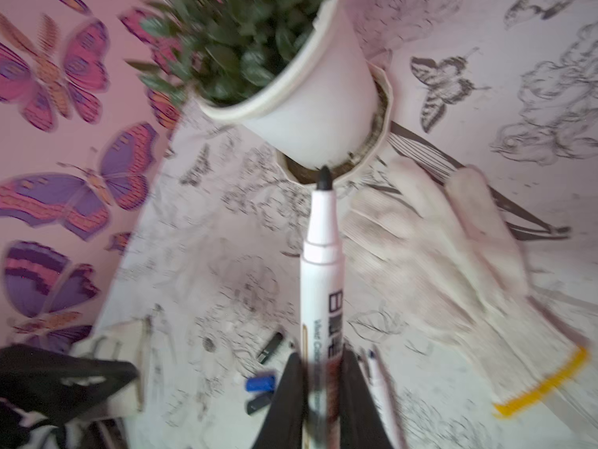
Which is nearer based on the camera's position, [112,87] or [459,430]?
[459,430]

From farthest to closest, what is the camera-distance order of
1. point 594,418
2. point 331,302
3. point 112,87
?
1. point 112,87
2. point 594,418
3. point 331,302

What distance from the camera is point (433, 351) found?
21.8 centimetres

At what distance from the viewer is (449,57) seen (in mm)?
271

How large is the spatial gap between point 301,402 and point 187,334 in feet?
1.262

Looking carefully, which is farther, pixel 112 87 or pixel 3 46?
pixel 112 87

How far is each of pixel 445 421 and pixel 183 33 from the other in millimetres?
340

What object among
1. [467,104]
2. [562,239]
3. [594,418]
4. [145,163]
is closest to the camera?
[594,418]

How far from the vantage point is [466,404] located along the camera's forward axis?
0.198 metres

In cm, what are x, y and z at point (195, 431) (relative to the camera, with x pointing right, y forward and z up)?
(-12.7, 35.1, -24.0)

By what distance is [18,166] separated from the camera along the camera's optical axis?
49.8cm

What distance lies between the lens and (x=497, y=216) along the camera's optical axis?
0.209 meters

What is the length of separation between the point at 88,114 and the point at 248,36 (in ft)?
1.664

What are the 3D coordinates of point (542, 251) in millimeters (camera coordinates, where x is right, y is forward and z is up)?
(187, 191, -20)

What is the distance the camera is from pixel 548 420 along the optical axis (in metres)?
0.170

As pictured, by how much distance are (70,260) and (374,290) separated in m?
0.628

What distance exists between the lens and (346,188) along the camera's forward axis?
308mm

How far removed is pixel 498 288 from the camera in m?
0.192

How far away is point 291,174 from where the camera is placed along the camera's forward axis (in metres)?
0.349

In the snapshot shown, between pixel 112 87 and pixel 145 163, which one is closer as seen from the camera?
pixel 112 87

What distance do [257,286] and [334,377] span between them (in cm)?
27.7

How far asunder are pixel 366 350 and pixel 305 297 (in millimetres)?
205

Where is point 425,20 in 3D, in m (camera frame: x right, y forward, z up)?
(0.151, 0.300, 0.226)
